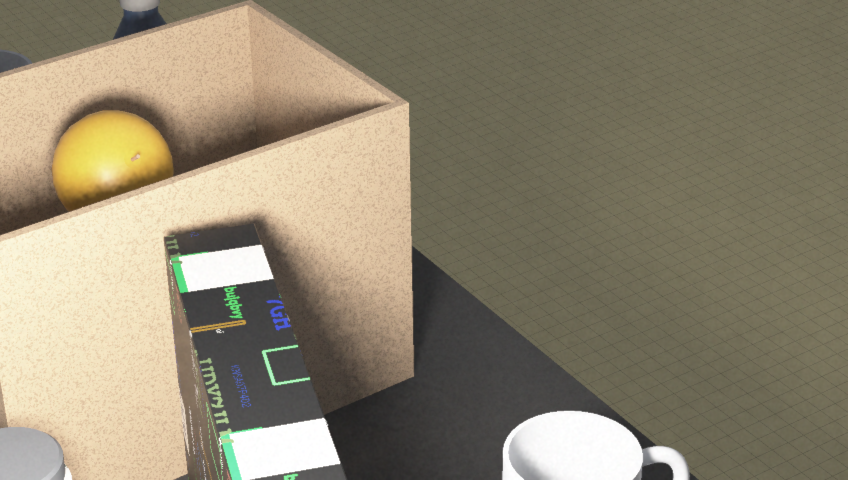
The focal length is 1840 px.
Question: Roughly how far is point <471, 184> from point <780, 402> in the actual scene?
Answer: 0.70 meters

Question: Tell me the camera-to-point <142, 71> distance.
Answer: 1.30 meters

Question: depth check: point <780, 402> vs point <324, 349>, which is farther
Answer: Point <780, 402>

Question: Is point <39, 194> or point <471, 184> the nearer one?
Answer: Point <39, 194>

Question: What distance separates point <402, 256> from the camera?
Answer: 1.25 meters

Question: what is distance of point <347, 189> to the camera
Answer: 1.20 meters

